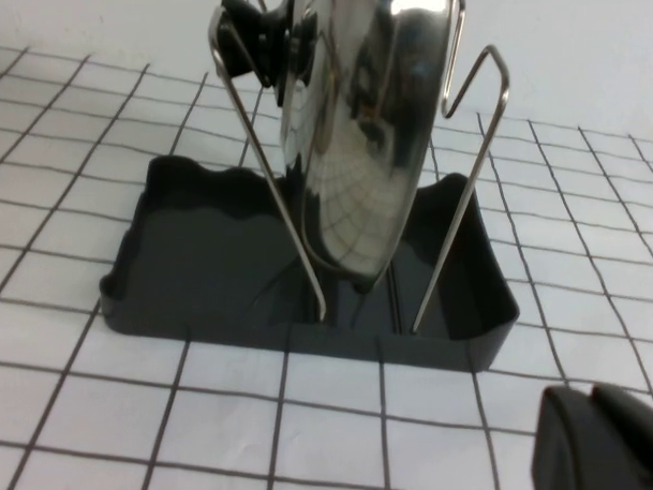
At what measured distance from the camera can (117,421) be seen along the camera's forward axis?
0.909ft

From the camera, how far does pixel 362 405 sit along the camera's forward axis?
0.305 metres

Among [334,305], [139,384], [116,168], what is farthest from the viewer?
[116,168]

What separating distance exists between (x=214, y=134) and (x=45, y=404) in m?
0.266

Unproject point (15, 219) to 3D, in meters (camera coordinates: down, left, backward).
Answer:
(-0.015, 0.181, -0.377)

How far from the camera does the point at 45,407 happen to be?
27.8 cm

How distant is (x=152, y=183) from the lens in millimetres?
413

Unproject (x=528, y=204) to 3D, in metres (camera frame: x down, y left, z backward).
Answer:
(-0.030, -0.150, -0.482)

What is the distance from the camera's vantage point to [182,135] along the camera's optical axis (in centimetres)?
48.5

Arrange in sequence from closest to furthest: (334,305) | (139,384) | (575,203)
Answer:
(139,384) → (334,305) → (575,203)

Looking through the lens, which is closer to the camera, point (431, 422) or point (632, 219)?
point (431, 422)

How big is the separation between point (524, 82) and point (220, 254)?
0.285m

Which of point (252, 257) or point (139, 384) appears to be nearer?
point (139, 384)

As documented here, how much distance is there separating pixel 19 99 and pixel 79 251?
0.632ft

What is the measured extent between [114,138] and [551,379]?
33.3cm

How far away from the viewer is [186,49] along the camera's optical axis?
0.524 metres

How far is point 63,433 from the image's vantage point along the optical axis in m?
0.269

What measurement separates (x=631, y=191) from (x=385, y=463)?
35.2cm

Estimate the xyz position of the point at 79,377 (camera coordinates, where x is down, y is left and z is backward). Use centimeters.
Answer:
(6.1, 11.2, -29.3)

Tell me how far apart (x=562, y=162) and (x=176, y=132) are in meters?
0.313

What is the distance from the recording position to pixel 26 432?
26.7 centimetres

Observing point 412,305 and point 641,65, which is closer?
point 412,305

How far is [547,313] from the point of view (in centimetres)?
38.5
